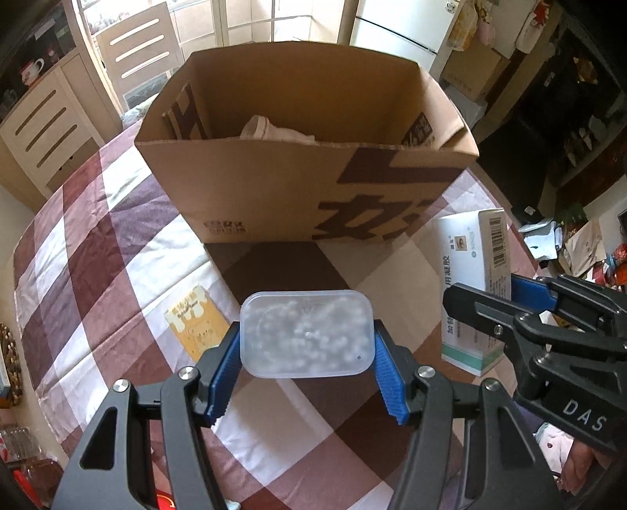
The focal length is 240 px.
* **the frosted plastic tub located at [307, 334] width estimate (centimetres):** 3.9
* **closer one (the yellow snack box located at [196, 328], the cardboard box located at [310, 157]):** cardboard box
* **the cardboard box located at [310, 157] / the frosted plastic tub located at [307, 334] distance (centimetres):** 8.9
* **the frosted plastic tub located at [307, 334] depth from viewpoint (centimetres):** 10.2
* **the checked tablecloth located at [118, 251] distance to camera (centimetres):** 24.5
